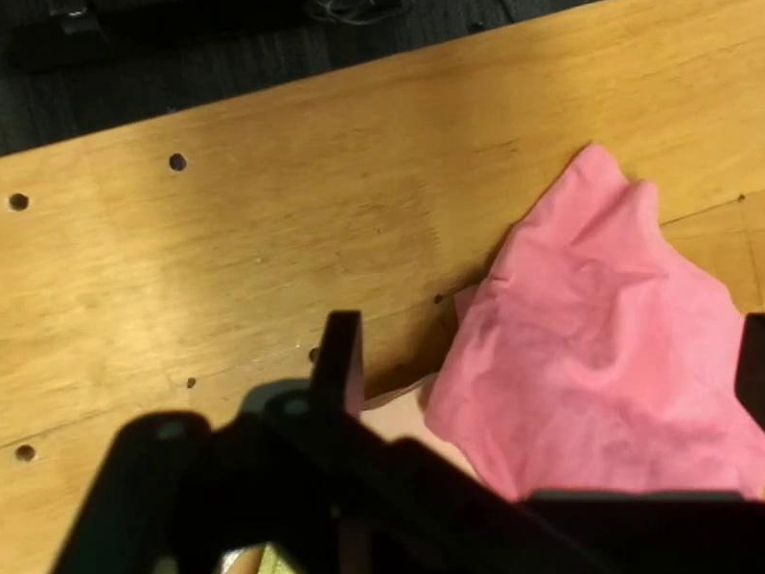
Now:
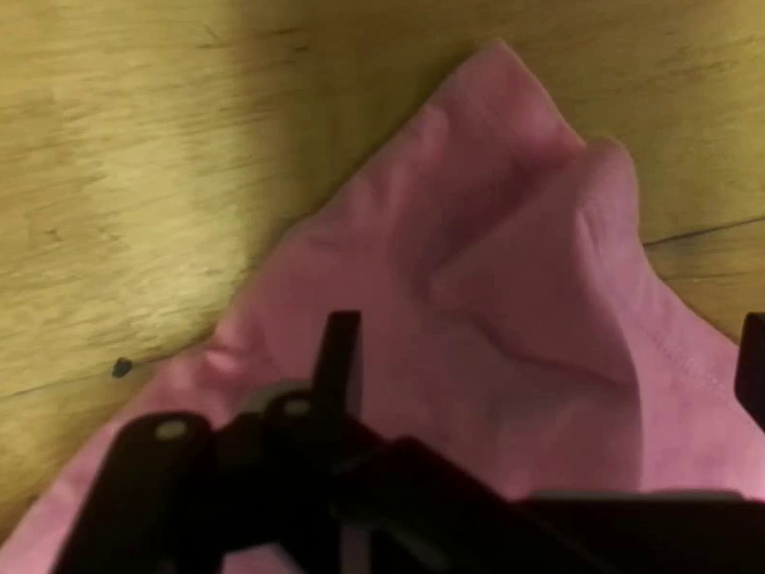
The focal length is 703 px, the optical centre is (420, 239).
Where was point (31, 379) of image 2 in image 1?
[400, 307]
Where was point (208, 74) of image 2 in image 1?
[477, 163]
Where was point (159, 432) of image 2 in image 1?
on the gripper
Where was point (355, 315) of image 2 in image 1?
on the gripper
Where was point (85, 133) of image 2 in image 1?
[426, 192]
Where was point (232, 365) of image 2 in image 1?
[489, 292]
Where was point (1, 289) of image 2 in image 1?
[389, 265]
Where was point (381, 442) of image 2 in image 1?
on the gripper
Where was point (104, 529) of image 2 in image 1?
on the gripper
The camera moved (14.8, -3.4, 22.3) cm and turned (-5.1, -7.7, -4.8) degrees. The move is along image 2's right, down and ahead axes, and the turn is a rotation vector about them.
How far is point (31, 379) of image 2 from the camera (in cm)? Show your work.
Same point in image 1: (400, 307)
Lens distortion: small
Without the rotation = (400, 307) rotated by (5.1, 7.7, 4.8) degrees = (492, 246)
Shift in x = 492 − 31 = 461 px
Pixels from centre = 492 − 420 = 72 px
Depth = (focal length × move right − pixels from centre × move ahead) ÷ shift = (703 × 14.8 − 72 × 22.3) ÷ 461 = (10404.4 − 1605.6) ÷ 461 = 8798.8 ÷ 461 = 19.1 cm
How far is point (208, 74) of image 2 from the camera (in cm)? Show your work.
Same point in image 1: (477, 163)
Lens distortion: small
Without the rotation = (477, 163) rotated by (5.1, 7.7, 4.8) degrees = (584, 106)
Shift in x = 584 − 208 = 376 px
Pixels from centre = 584 − 420 = 164 px
Depth = (focal length × move right − pixels from centre × move ahead) ÷ shift = (703 × 14.8 − 164 × 22.3) ÷ 376 = (10404.4 − 3657.2) ÷ 376 = 6747.2 ÷ 376 = 17.9 cm
